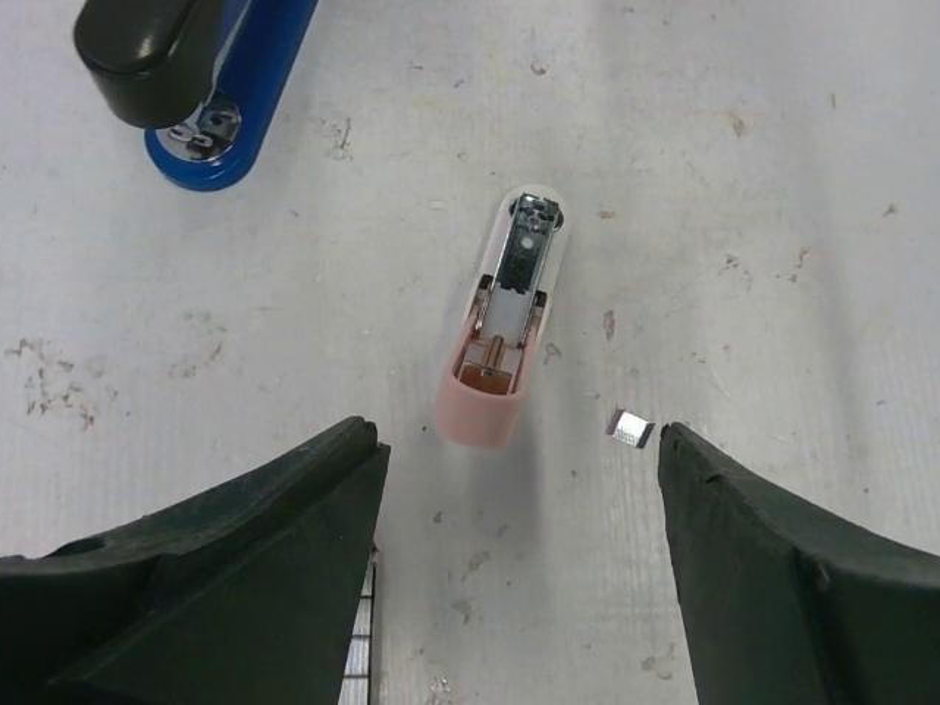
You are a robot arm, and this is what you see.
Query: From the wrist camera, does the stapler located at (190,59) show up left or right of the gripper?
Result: Left.
